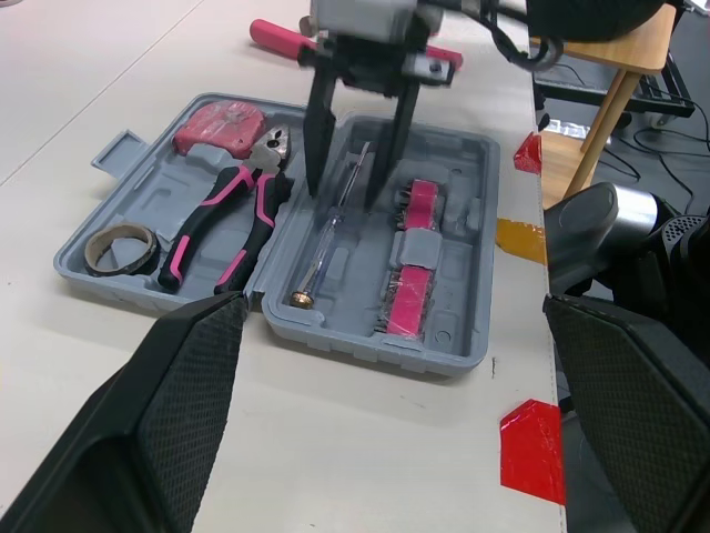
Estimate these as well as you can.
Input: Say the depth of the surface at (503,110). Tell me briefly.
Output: 0.398 meters.
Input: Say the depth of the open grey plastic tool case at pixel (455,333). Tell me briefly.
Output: 0.241 meters.
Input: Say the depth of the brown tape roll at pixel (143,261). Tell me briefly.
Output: 0.255 meters.
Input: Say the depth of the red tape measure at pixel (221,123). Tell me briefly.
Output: 0.340 meters.
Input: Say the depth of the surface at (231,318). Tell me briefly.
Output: 0.093 meters.
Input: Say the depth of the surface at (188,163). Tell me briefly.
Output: 0.324 meters.
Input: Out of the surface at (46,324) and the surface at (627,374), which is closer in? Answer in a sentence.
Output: The surface at (627,374) is closer to the camera.
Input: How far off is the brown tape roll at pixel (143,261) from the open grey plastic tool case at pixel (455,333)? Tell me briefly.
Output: Best guess: 0.185 meters.
